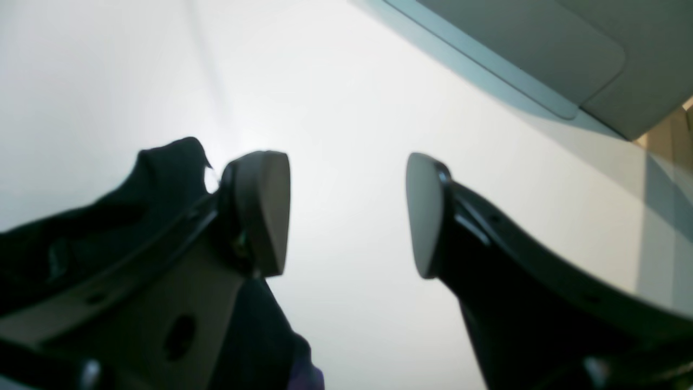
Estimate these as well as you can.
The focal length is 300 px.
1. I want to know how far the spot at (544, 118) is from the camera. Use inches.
16.7 in
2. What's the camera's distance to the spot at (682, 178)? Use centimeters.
45.4 cm
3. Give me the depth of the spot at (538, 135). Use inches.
15.8 in
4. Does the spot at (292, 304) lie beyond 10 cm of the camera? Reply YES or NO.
YES
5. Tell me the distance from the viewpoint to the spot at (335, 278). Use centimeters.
23.8 cm
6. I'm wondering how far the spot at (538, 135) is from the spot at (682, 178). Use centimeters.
27.6 cm
